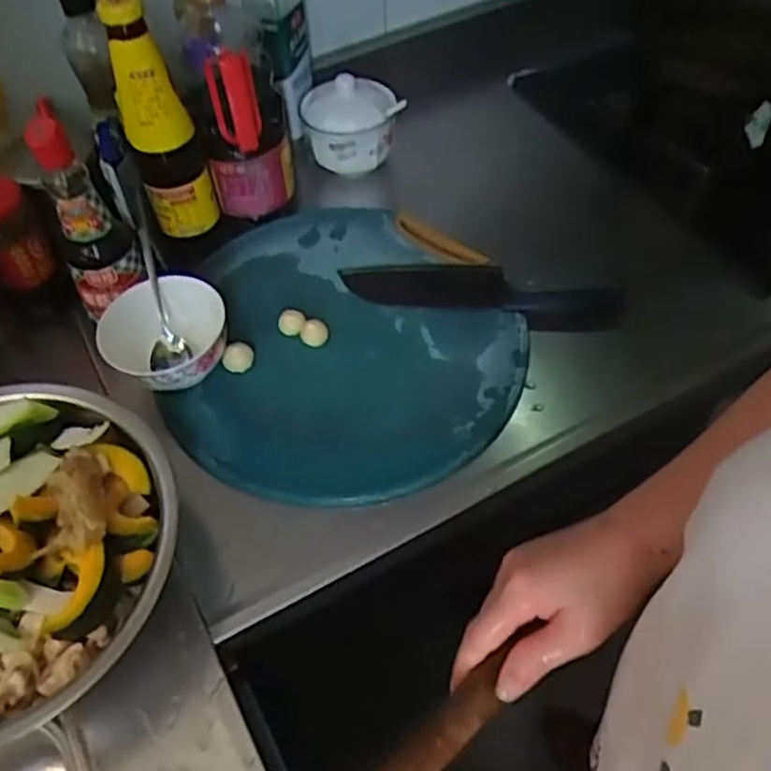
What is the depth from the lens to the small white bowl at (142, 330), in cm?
68.3
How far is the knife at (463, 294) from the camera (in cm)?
74.2
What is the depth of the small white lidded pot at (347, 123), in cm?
84.9
